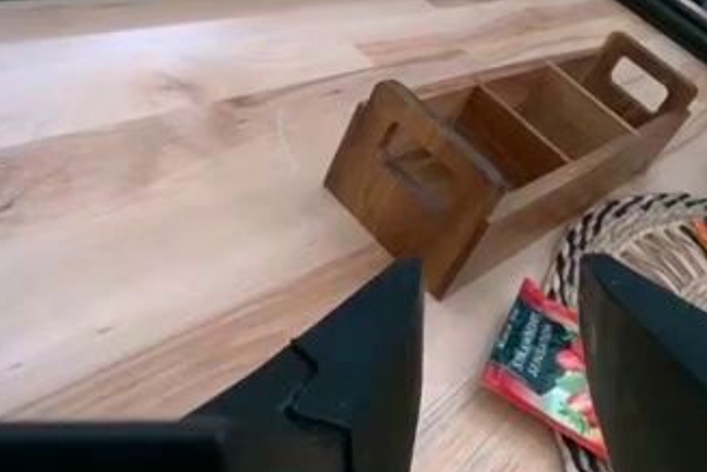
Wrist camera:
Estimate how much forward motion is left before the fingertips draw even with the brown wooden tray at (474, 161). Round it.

16 cm

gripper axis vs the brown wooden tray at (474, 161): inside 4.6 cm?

Yes

